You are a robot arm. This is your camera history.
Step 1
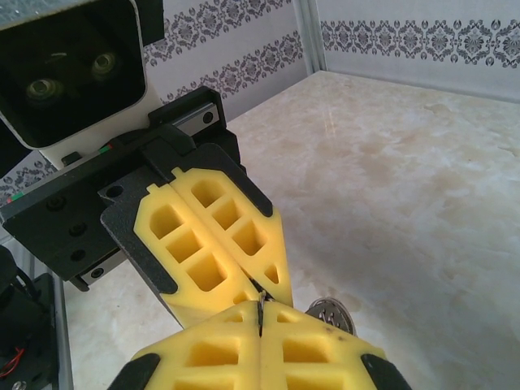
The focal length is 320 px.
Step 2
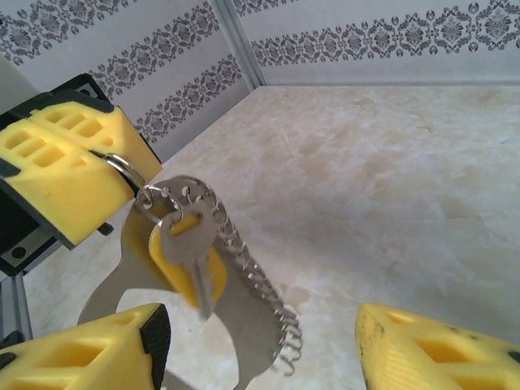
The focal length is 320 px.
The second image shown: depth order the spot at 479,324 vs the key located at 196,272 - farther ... spot at 479,324
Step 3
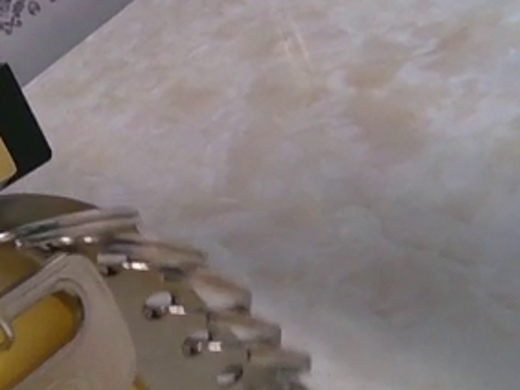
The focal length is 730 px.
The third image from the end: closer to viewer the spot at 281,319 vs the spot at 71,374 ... spot at 281,319
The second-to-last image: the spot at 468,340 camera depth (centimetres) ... 6.8
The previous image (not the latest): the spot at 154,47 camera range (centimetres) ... 72.3
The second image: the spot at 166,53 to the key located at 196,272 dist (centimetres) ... 74.2
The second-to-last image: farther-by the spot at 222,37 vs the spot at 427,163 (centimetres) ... 41.2
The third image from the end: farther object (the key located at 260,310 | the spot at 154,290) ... spot at 154,290
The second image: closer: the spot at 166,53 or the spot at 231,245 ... spot at 231,245
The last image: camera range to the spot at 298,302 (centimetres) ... 37.5
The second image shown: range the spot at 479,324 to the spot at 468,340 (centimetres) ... 23.9
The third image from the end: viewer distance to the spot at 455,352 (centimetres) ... 26.2
